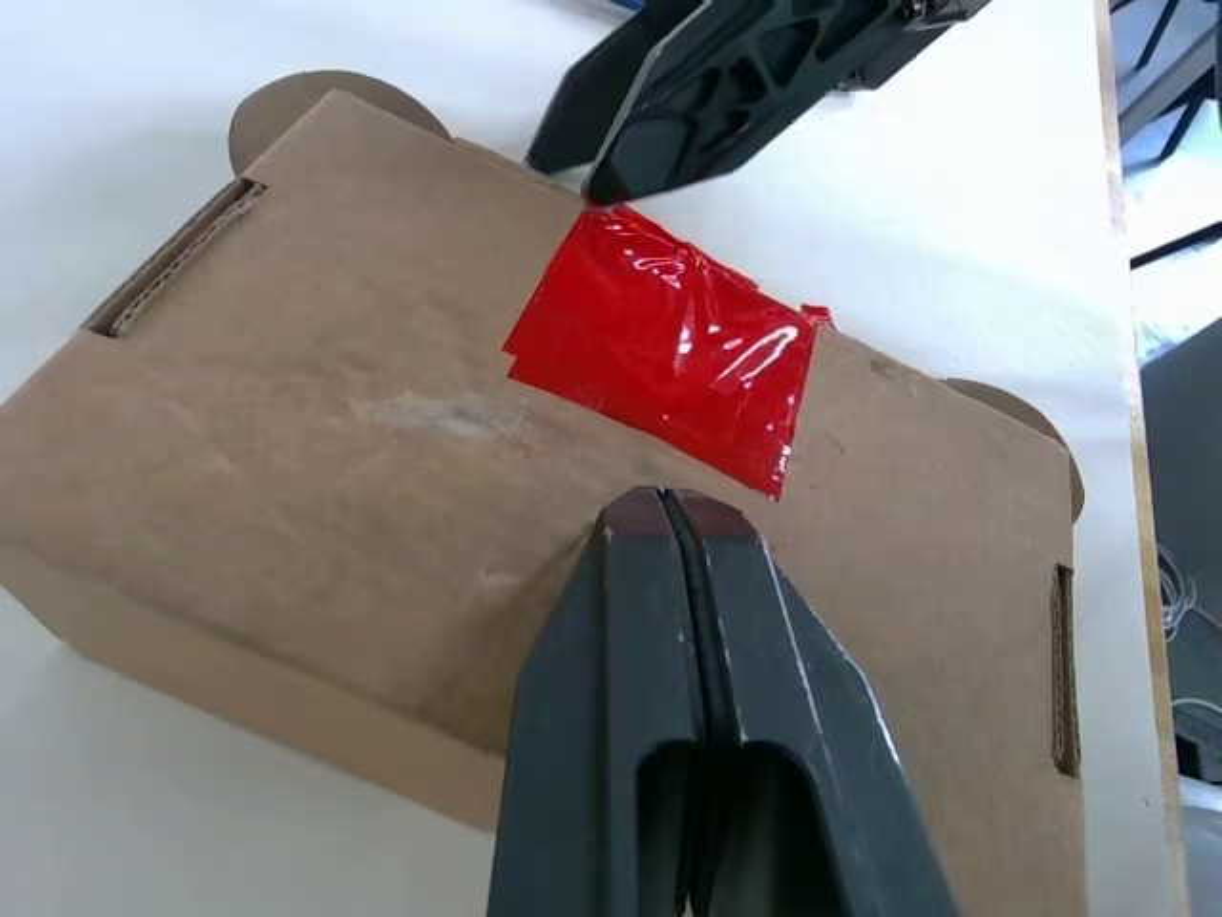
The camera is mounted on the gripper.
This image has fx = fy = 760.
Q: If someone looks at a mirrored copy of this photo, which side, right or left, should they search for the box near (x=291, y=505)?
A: right
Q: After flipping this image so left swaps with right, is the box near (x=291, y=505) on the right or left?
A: right
